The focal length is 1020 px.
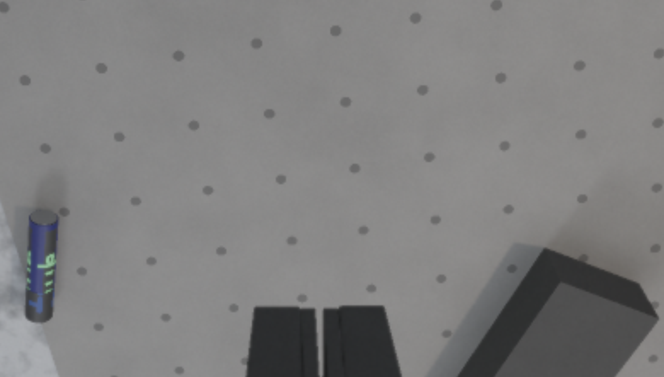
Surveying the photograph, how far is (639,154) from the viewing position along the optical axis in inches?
14.60

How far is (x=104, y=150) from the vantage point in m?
0.353

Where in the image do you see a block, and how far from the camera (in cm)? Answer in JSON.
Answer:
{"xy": [535, 374], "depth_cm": 39.1}

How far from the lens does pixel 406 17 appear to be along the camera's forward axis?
1.106 feet

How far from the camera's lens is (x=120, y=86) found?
1.120ft

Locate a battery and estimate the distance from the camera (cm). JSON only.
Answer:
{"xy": [41, 265], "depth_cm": 36.3}

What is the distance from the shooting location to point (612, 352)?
38.8cm

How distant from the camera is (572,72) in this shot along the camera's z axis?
35.2 centimetres

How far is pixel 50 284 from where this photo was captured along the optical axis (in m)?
0.370
